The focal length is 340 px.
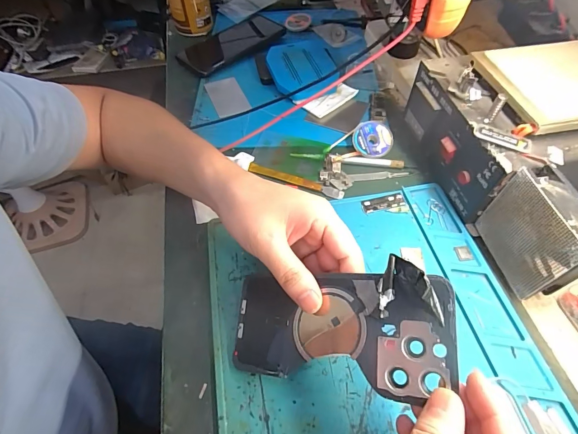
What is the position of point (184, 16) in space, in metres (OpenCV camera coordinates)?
(-0.169, -0.325, 0.549)

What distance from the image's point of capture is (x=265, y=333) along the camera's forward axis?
25.6 cm

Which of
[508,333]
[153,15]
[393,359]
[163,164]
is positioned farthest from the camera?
[153,15]

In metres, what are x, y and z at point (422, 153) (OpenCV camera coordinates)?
(0.153, -0.072, 0.388)

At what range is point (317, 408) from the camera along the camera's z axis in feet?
0.809

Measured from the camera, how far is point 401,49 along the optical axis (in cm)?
48.8

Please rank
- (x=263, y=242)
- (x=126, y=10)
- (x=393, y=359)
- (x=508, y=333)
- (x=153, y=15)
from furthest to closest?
(x=126, y=10) > (x=153, y=15) > (x=508, y=333) > (x=263, y=242) > (x=393, y=359)

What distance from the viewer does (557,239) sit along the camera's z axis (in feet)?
0.799

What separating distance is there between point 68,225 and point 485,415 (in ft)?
4.646

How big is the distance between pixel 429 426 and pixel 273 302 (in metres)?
0.128

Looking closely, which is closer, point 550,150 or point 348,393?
point 348,393

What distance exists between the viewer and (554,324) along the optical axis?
0.937 ft

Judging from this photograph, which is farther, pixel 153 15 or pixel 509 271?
pixel 153 15

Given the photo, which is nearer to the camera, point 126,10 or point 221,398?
point 221,398

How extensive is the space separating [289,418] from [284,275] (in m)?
0.104

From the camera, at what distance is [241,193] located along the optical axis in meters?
0.251

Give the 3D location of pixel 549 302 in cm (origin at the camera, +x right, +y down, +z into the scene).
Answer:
(22.8, 7.5, 29.6)

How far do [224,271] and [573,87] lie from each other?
14.38 inches

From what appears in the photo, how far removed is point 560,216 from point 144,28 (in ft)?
3.788

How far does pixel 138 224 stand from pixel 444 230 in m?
1.223

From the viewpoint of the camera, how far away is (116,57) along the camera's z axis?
97.1cm

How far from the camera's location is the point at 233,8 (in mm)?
578

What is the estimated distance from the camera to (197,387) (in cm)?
25.8
